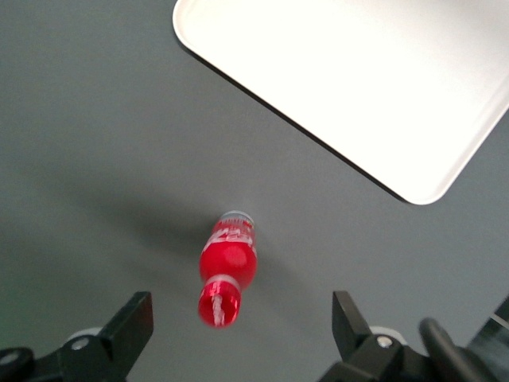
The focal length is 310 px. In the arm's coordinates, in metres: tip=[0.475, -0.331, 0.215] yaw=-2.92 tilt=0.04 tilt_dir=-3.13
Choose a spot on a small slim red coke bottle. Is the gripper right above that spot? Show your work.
Small slim red coke bottle: at (228, 254)
Where the gripper would land: (242, 237)
Offset right in the picture ≈ -0.011 m
Offset up in the picture ≈ -0.007 m
Picture right, in the arm's axes = (cos(yaw), sin(yaw)) = (cos(-2.92), sin(-2.92)) = (-0.976, -0.220)
Picture up, in the arm's axes = (-sin(yaw), cos(yaw)) = (0.220, -0.976)
Move = offset right × picture right + offset up × picture up = -0.011 × (-0.976, -0.220) + (-0.007) × (0.220, -0.976) = (0.009, 0.009) m
Goal = tip + move = (0.475, -0.331) + (0.009, 0.009) = (0.484, -0.322) m
Length of the move = √(0.009² + 0.009²) = 0.013 m
Lined up (within 0.02 m)? 0.013 < 0.02, so yes
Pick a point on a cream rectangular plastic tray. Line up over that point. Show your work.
Cream rectangular plastic tray: at (398, 83)
Where the gripper would land: (242, 237)
Offset right in the picture ≈ 0.177 m
Offset up in the picture ≈ 0.146 m
Picture right, in the arm's axes = (cos(yaw), sin(yaw)) = (cos(-2.92), sin(-2.92)) = (-0.976, -0.220)
Picture up, in the arm's axes = (-sin(yaw), cos(yaw)) = (0.220, -0.976)
Move = offset right × picture right + offset up × picture up = 0.177 × (-0.976, -0.220) + 0.146 × (0.220, -0.976) = (-0.141, -0.181) m
Goal = tip + move = (0.475, -0.331) + (-0.141, -0.181) = (0.334, -0.512) m
Length of the move = √((-0.141)² + (-0.181)²) = 0.229 m
Lined up already (within 0.02 m)? 0.229 ≥ 0.02, so no
